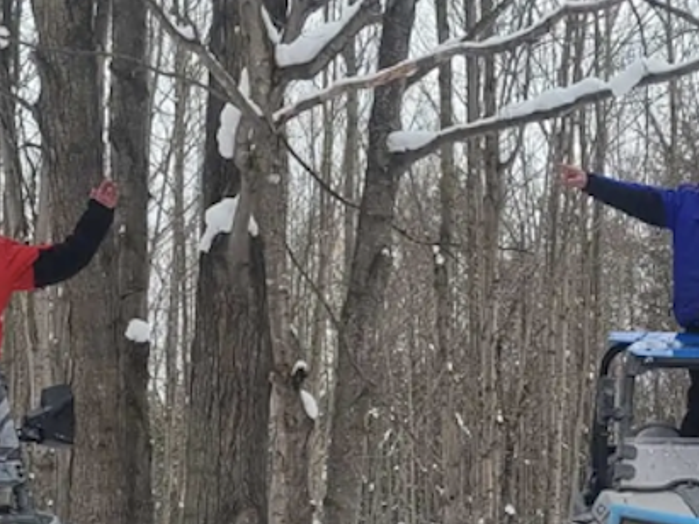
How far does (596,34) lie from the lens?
19.3 meters

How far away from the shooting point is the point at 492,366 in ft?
58.7

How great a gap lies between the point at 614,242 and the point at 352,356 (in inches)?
823

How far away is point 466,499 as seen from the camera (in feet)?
78.5

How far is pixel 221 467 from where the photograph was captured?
392 inches

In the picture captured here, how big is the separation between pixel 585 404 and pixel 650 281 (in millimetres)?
7376

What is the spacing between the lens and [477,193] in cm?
2033

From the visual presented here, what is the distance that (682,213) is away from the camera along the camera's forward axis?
762 centimetres

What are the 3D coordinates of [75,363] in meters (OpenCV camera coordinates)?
(-1.67, 0.63, 9.91)

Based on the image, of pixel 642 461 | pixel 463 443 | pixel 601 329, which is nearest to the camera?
pixel 642 461

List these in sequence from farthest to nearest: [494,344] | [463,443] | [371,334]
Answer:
[463,443] > [494,344] > [371,334]

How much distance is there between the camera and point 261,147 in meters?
7.85

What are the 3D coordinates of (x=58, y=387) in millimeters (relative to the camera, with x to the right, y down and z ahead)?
(-1192, 523, 6652)

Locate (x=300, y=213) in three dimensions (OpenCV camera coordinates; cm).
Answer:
(-96, -98, 3143)

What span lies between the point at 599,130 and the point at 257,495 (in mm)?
11244

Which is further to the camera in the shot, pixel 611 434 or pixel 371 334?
pixel 371 334

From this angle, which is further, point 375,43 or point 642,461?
point 375,43

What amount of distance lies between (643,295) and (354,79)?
2429cm

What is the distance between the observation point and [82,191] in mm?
9953

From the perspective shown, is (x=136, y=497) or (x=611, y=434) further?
(x=136, y=497)

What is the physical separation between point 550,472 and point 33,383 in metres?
10.9

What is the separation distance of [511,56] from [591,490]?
38.8 feet

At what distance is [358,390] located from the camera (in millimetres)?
9856
